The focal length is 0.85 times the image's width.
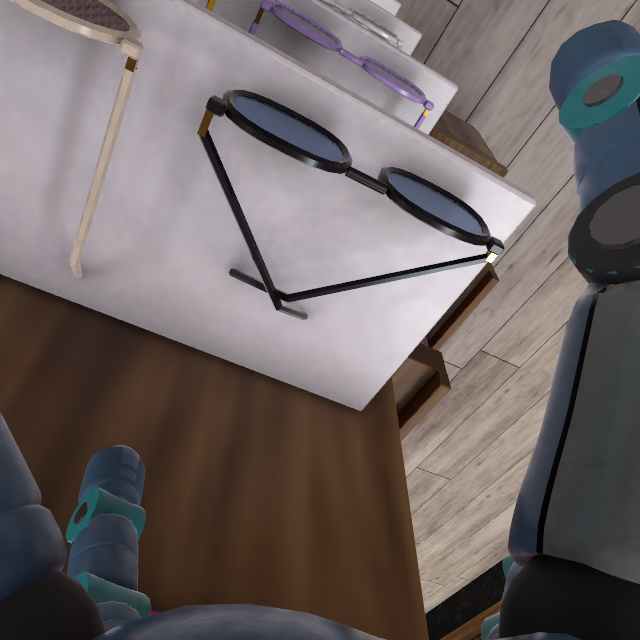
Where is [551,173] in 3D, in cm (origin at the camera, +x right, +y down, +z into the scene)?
(69.0, -43.7, 164.2)

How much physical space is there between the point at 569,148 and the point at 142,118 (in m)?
1.622

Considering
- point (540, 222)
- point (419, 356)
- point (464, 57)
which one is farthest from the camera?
point (540, 222)

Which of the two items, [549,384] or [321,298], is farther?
[549,384]

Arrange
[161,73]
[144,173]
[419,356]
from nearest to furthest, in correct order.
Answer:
1. [161,73]
2. [144,173]
3. [419,356]

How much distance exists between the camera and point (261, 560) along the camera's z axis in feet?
0.828

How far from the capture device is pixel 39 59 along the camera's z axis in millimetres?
230

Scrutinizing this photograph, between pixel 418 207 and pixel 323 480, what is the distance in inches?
6.33

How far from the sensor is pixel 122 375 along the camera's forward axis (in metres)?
0.289

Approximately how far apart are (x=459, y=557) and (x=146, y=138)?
316.7 cm

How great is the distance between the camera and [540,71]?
57.77 inches

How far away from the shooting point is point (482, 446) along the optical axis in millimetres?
2413

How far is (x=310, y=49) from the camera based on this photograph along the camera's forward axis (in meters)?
0.410

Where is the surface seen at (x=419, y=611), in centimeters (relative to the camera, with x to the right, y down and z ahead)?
(4.9, 14.5, 27.4)

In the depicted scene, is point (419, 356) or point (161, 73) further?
point (419, 356)

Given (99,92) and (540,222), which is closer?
(99,92)

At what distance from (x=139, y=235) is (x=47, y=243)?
0.160ft

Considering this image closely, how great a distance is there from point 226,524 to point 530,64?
154.7cm

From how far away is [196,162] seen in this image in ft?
0.843

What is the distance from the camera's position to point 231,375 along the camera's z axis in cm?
32.8

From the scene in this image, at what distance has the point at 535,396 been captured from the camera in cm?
222.1

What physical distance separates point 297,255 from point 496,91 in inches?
56.46

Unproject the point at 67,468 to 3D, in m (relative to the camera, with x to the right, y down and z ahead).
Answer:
(-0.110, 0.064, 0.239)
